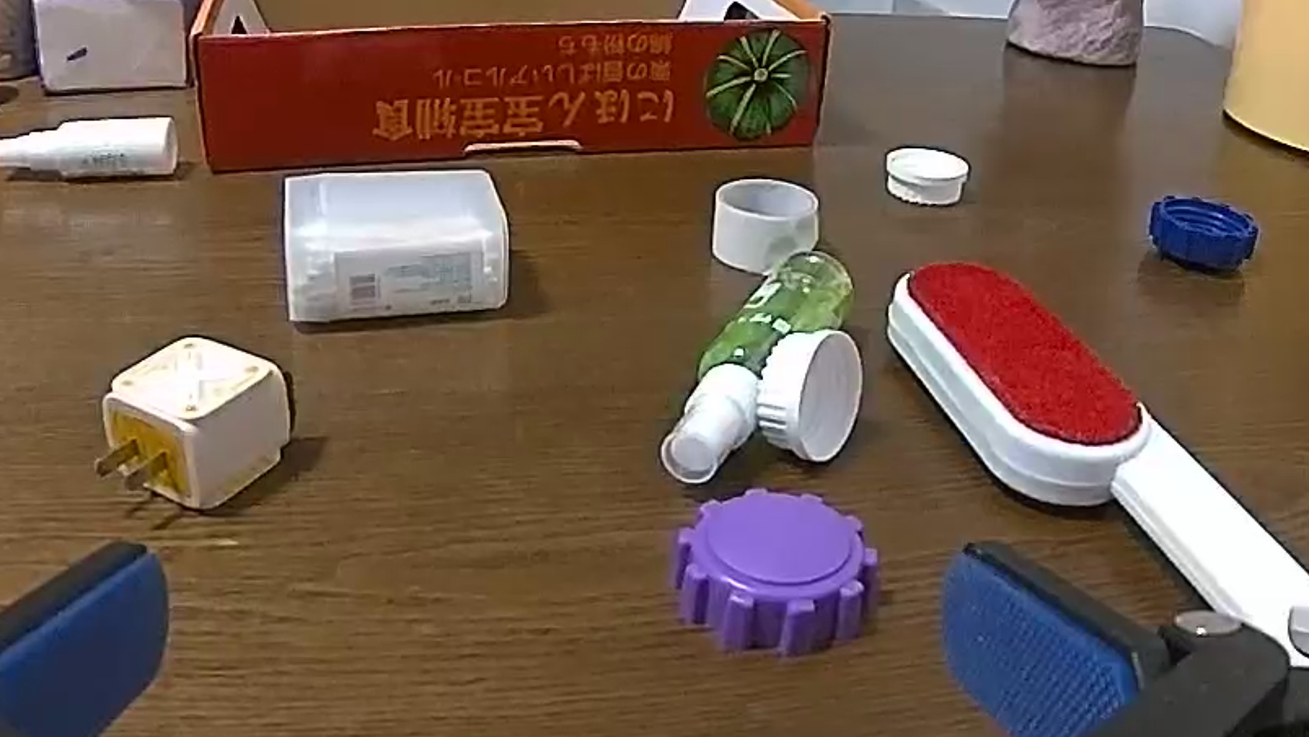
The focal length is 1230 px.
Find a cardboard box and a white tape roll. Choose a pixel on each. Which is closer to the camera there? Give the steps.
Cardboard box: at (396, 59), depth ~ 59.3 cm
White tape roll: at (758, 220), depth ~ 50.0 cm
Comparison: 50.0 < 59.3
Closer: white tape roll
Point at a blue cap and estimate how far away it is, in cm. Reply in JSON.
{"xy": [1202, 235], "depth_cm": 50.6}
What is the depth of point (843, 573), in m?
0.301
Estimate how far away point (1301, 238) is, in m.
0.555
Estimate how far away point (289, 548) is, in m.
0.333
